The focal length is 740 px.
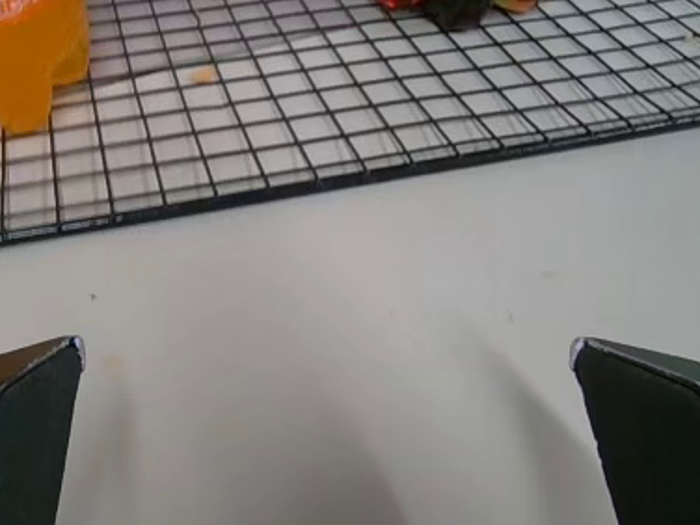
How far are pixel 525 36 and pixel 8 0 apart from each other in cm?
16.2

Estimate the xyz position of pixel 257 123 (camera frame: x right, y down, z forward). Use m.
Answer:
(-0.027, -0.039, 0.212)

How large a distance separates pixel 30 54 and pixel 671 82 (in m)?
0.19

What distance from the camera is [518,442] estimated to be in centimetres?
14.1

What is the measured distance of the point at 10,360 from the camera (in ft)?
0.28

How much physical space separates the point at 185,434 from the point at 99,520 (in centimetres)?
2.3

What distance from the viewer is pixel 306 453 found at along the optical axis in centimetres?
13.6

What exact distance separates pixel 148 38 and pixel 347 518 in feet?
0.61

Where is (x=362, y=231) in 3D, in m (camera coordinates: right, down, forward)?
(0.003, -0.007, 0.184)

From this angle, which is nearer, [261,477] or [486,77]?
[261,477]

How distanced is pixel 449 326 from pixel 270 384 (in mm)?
41

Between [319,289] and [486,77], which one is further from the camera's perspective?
[486,77]

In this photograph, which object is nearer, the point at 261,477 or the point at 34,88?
the point at 261,477

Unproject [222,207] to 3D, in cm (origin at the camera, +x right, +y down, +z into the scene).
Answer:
(-3.3, -1.4, 18.9)

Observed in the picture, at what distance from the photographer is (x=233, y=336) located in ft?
0.51

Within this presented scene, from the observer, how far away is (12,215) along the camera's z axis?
183 mm

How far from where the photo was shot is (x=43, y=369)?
0.09 meters

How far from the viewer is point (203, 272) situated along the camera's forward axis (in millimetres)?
171

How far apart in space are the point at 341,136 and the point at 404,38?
0.207 feet

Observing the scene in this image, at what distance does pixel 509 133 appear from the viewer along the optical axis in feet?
0.70

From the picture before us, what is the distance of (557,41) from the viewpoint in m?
0.26
